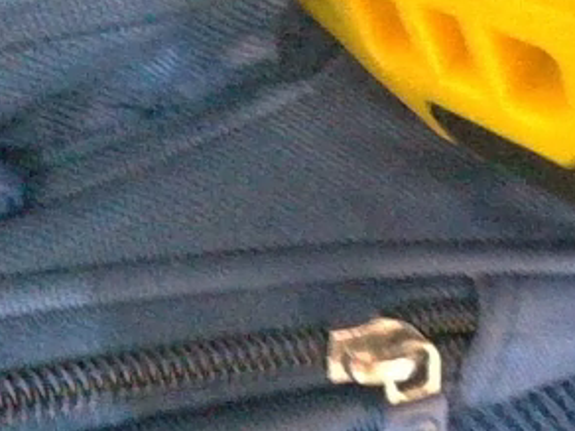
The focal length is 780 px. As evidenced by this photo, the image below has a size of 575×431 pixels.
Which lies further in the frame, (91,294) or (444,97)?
(91,294)

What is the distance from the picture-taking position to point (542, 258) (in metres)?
0.12

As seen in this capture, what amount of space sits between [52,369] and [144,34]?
0.05m

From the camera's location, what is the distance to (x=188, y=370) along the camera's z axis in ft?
0.37

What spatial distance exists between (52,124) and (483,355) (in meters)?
0.07

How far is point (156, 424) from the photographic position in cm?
11.7

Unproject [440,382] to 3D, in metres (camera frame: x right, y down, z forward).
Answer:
(0.025, 0.027, 0.122)

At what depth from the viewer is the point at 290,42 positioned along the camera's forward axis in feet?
0.34

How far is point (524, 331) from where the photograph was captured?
0.411ft

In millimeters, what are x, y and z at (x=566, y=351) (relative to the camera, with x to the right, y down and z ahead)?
(49, 24, 130)

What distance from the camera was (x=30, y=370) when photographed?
4.40 inches

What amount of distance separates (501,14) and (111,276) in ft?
0.21

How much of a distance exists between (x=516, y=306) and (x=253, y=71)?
58 mm

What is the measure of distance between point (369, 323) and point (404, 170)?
0.080ft

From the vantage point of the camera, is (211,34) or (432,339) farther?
(432,339)

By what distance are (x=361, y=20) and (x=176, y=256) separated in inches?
1.64

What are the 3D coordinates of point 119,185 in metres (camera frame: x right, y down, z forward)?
(-0.021, -0.004, 0.106)

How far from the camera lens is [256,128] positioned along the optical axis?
0.358 feet

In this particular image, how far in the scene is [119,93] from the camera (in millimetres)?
101

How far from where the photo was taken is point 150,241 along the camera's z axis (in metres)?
0.11
